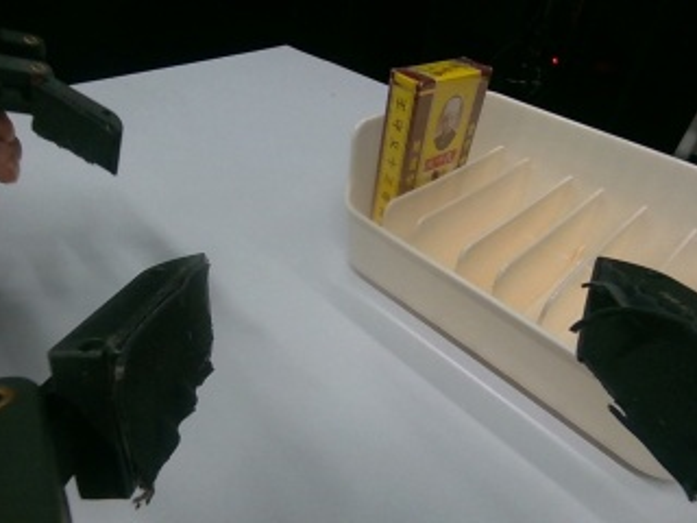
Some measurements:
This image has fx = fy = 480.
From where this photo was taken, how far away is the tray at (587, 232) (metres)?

0.298 m.

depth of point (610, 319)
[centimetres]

8.4 cm.

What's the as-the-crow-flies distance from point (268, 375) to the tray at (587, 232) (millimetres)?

214 mm.

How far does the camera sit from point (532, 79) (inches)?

73.1 in.

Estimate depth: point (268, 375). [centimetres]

24.3 cm.

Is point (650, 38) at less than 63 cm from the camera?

No.

